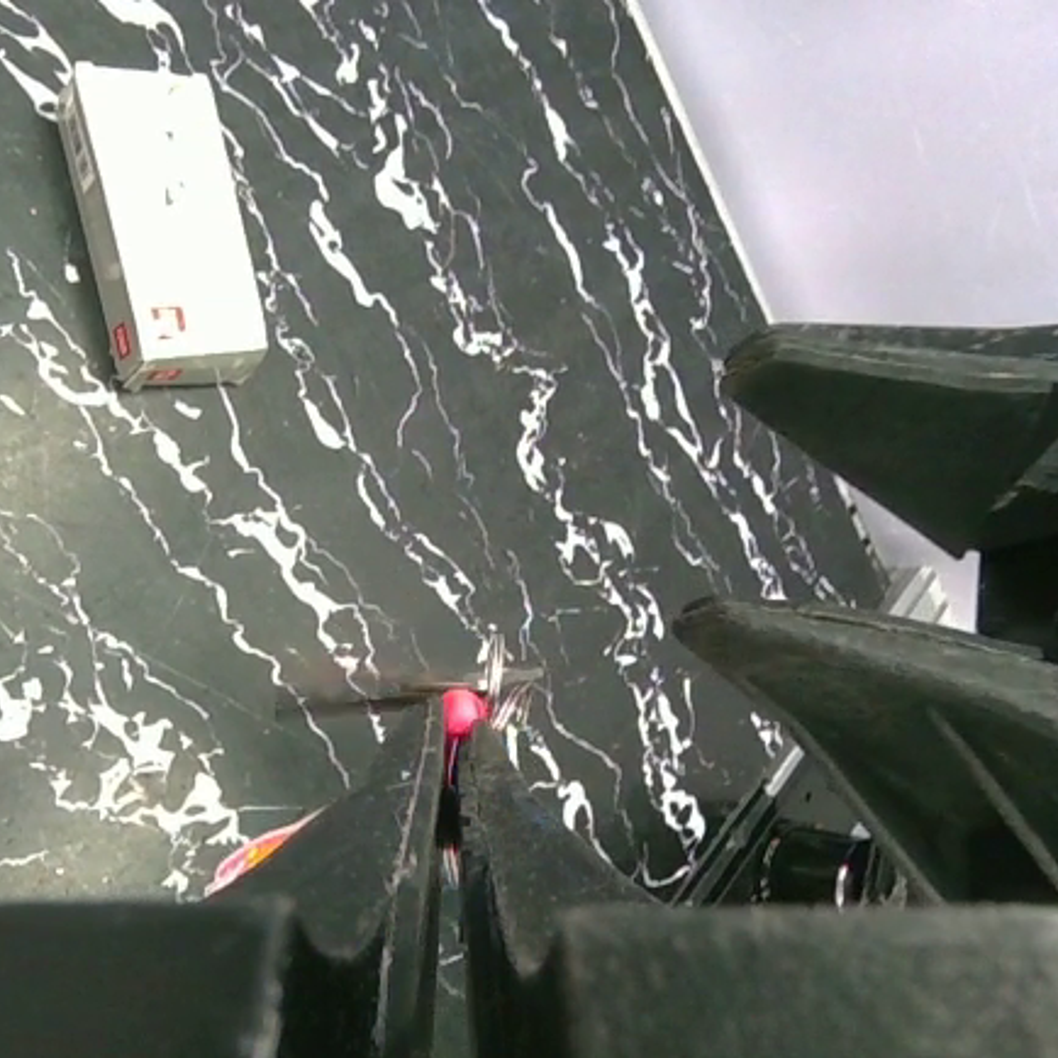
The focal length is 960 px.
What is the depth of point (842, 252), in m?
0.64
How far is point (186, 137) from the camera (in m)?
0.37
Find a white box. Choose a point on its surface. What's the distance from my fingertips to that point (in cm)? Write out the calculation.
Where the fingertips would meet: at (448, 713), depth ≈ 14.9 cm
White box: at (140, 132), depth ≈ 36.0 cm
Forward = object depth − fingertip depth = 36.0 − 14.9 = 21.1 cm
Right of the fingertips ≈ -12.0 cm
Down from the fingertips ≈ -19.3 cm
Total distance = √(forward² + right² + down²) = √(21.1² + (-12.0)² + (-19.3)²) = 31.0 cm
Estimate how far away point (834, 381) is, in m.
0.15
